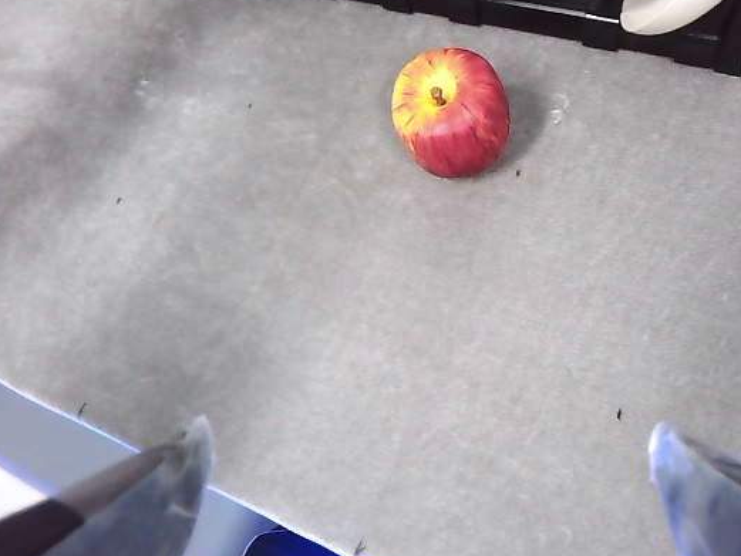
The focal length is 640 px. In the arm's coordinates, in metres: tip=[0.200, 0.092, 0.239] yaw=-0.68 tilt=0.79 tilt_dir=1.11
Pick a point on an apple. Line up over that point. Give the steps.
Apple: at (448, 103)
Spot straight below the gripper: (521, 530)
Error right in the image ≈ -0.027 m
Error up in the image ≈ 0.229 m
Image right, in the arm's axes = (cos(yaw), sin(yaw)) = (cos(-0.68), sin(-0.68)) = (0.778, -0.629)
Image up, in the arm's axes = (-sin(yaw), cos(yaw)) = (0.629, 0.778)
Move = error right × image right + error up × image up = -0.027 × (0.778, -0.629) + 0.229 × (0.629, 0.778) = (0.123, 0.195) m
New position = tip + move = (0.200, 0.092) + (0.123, 0.195) = (0.323, 0.287) m
Distance to move = √(0.123² + 0.195²) = 0.231 m
Already lined up (within 0.02 m)? 0.231 ≥ 0.02, so no
